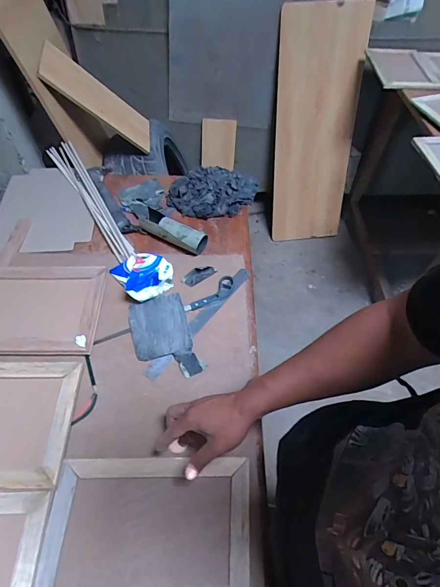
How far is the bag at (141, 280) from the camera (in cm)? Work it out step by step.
Edges: (126, 293), (170, 263)
Physical size ~ 11.7 cm
Size in the image = sqrt((170 - 126)**2 + (293 - 263)**2) = 53 px
Focal length ~ 360 px
Distance from the camera = focal length * physical size / size in the image = 360 * 11.7 / 53 = 79.5 cm
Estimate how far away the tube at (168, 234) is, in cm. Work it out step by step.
Edges: (140, 217), (204, 249)
Physical size ~ 17.2 cm
Size in the image = sqrt((204 - 140)**2 + (249 - 217)**2) = 72 px
Distance from the camera = focal length * physical size / size in the image = 360 * 17.2 / 72 = 86.0 cm
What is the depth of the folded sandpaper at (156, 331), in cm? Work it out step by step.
Edges: (156, 296), (169, 354)
Physical size ~ 12.2 cm
Size in the image = sqrt((169 - 156)**2 + (354 - 296)**2) = 59 px
Distance from the camera = focal length * physical size / size in the image = 360 * 12.2 / 59 = 74.4 cm
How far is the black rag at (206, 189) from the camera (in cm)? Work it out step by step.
Edges: (167, 192), (257, 192)
Physical size ~ 24.1 cm
Size in the image = 257 - 167 = 90 px
Distance from the camera = focal length * physical size / size in the image = 360 * 24.1 / 90 = 96.4 cm
